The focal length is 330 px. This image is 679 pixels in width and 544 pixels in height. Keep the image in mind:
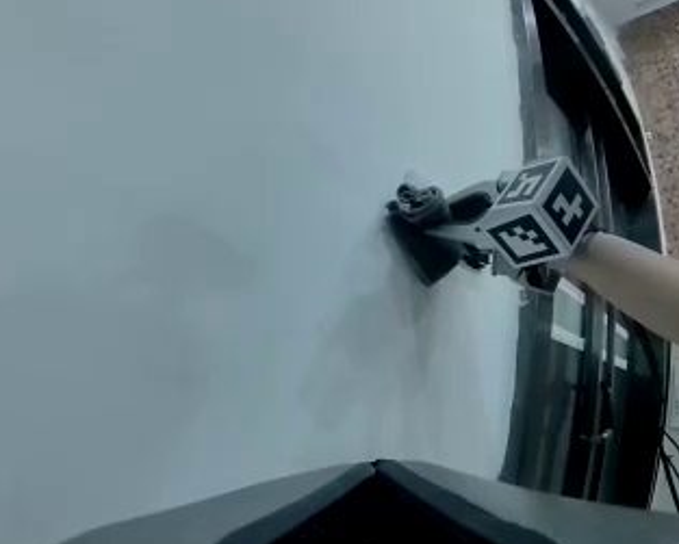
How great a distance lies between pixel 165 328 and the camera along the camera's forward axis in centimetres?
26.4

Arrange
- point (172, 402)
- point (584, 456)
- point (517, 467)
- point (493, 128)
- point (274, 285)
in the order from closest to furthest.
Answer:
point (172, 402) < point (274, 285) < point (517, 467) < point (493, 128) < point (584, 456)

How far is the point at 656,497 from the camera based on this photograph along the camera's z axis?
1134 millimetres

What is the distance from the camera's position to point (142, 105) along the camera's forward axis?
27.1 cm

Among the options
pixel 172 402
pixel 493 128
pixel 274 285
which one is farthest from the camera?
pixel 493 128

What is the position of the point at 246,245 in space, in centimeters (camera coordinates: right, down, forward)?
(-8.9, -2.5, 31.0)

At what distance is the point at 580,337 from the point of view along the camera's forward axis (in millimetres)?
1066

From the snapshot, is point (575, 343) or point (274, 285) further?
point (575, 343)

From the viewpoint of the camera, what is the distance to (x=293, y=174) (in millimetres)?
345

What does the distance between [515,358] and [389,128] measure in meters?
0.43

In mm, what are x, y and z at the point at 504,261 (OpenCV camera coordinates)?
(169, -12, 311)

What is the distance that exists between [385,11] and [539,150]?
0.42 metres

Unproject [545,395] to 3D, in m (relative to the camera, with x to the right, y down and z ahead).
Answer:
(0.363, 0.221, 0.492)

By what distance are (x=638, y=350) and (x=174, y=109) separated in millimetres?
2352

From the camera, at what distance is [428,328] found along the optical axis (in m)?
0.41

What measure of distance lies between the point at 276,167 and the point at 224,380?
215 mm

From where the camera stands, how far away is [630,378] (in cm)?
145.7

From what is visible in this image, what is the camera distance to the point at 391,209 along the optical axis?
40.5cm

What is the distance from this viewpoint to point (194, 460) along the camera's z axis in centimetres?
25.5

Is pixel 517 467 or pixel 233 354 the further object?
pixel 517 467

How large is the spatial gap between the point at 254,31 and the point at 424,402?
501 mm

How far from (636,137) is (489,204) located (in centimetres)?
226.6

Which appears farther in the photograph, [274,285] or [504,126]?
[504,126]
